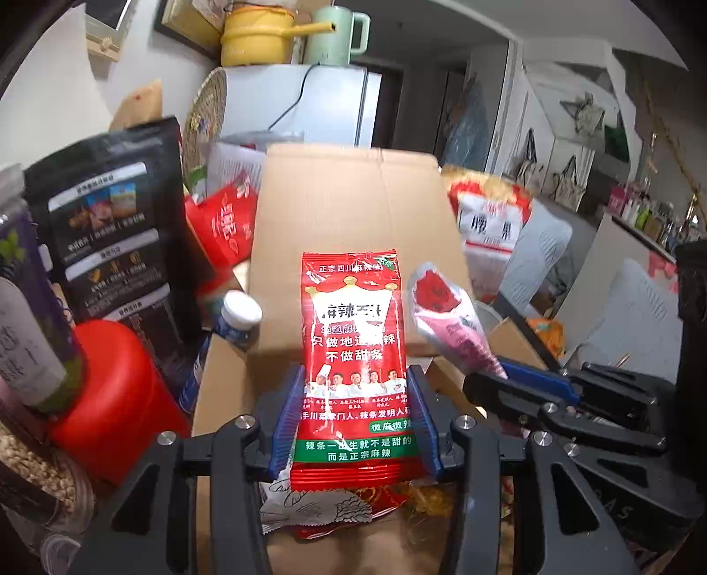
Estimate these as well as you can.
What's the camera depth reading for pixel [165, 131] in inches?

about 5.6 inches

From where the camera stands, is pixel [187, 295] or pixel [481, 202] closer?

pixel [187, 295]

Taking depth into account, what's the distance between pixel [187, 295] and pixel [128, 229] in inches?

about 3.3 inches

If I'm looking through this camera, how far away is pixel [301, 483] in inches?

about 3.7 inches

